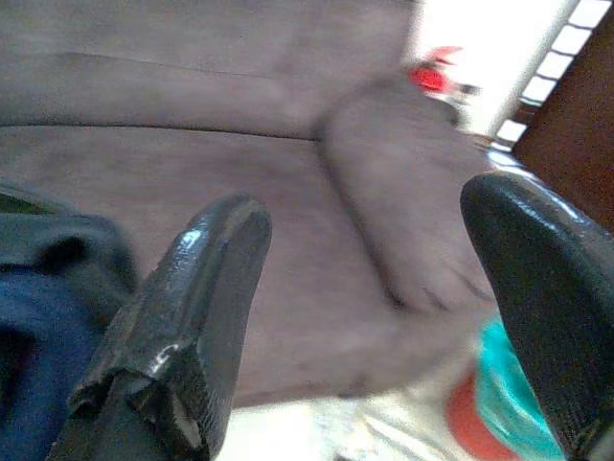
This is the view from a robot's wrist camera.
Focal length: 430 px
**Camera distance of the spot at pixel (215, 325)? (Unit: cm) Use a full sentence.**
From where the picture was taken, the spot at pixel (215, 325) is about 6.6 cm away.

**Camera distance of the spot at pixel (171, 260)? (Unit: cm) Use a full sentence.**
From where the picture was taken, the spot at pixel (171, 260) is about 6.9 cm away.

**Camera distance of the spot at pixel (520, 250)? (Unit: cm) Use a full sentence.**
From where the picture was taken, the spot at pixel (520, 250) is about 8.1 cm away.

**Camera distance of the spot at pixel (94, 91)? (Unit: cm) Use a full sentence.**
From where the picture was taken, the spot at pixel (94, 91) is about 81.9 cm away.

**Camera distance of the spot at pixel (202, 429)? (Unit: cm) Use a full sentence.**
From where the picture was taken, the spot at pixel (202, 429) is about 6.4 cm away.

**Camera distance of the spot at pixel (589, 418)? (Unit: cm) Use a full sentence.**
From where the picture was taken, the spot at pixel (589, 418) is about 6.5 cm away.

